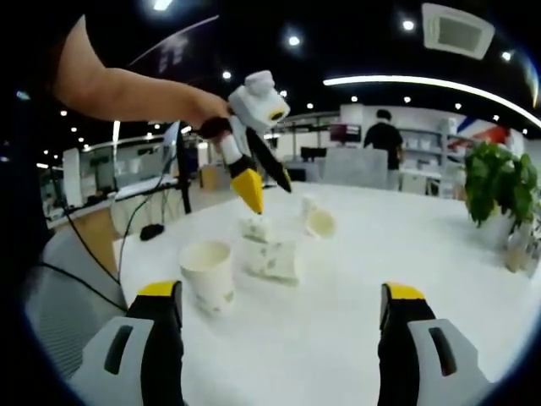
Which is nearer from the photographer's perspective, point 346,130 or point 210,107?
point 210,107

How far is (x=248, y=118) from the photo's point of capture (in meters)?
0.222

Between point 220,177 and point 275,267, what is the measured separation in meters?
5.665

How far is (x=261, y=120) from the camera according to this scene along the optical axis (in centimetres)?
23.4

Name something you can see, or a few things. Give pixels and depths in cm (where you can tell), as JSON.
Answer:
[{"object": "tipped cup", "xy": [319, 222], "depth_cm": 45.0}, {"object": "potted plant", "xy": [499, 182]}, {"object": "upright cup", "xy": [206, 275], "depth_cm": 17.8}, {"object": "small cup", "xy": [255, 227], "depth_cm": 43.3}, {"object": "person", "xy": [385, 135], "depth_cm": 193.6}]

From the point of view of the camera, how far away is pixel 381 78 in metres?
2.357

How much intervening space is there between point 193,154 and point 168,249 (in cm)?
614.7

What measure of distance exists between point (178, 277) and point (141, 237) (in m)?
0.283

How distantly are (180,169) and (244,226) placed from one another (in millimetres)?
533

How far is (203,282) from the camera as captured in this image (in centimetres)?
18.1

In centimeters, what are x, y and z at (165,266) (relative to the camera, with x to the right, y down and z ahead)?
(-25.3, 13.5, 32.3)

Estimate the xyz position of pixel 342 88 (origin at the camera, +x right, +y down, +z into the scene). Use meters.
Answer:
(1.786, -3.314, 4.037)

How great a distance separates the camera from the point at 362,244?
0.397 meters

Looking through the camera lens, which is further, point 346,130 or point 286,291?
point 346,130

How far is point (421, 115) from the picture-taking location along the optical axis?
3.251 m

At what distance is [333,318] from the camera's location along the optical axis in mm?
203

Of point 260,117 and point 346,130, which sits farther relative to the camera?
point 346,130

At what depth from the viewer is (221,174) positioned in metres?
5.499
